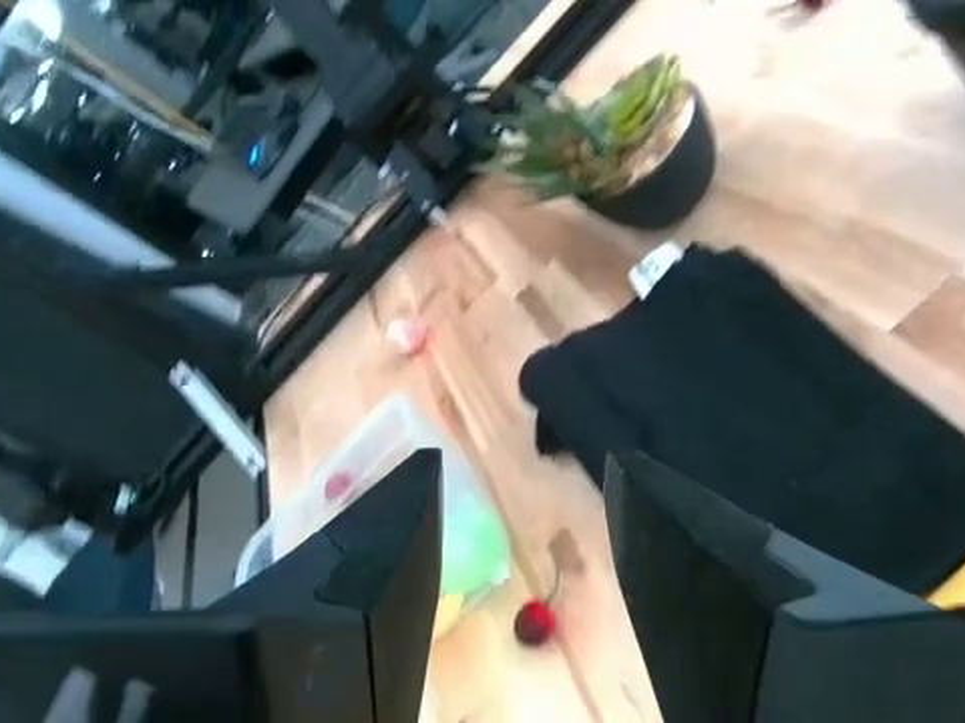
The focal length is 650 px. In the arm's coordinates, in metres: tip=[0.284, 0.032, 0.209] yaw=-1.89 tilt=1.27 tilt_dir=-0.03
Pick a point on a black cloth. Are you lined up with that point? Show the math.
Black cloth: pixel (714, 382)
Spot straight below the gripper: below the image
Gap right in the image ≈ -0.022 m
Gap up in the image ≈ 0.172 m
Image right, in the arm's axes = (cos(yaw), sin(yaw)) = (cos(-1.89), sin(-1.89)) = (-0.314, -0.949)
Image up, in the arm's axes = (-sin(yaw), cos(yaw)) = (0.949, -0.314)
Move = gap right * image right + gap up * image up = -0.022 * (-0.314, -0.949) + 0.172 * (0.949, -0.314) = (0.170, -0.033) m
Target = tip + move = (0.284, 0.032) + (0.170, -0.033) = (0.454, -0.001) m
Distance to move = sqrt(0.170^2 + (-0.033)^2) = 0.173 m
Lined up (within 0.02 m)? 0.173 >= 0.02, so no
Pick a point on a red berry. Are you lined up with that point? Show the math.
Red berry: pixel (535, 619)
Spot straight below the gripper: below the image
Gap right in the image ≈ -0.152 m
Gap up in the image ≈ 0.085 m
Image right, in the arm's axes = (cos(yaw), sin(yaw)) = (cos(-1.89), sin(-1.89)) = (-0.314, -0.949)
Image up, in the arm's axes = (-sin(yaw), cos(yaw)) = (0.949, -0.314)
Move = gap right * image right + gap up * image up = -0.152 * (-0.314, -0.949) + 0.085 * (0.949, -0.314) = (0.128, 0.118) m
Target = tip + move = (0.284, 0.032) + (0.128, 0.118) = (0.412, 0.150) m
Distance to move = sqrt(0.128^2 + 0.118^2) = 0.174 m
Lined up (within 0.02 m)? 0.174 >= 0.02, so no
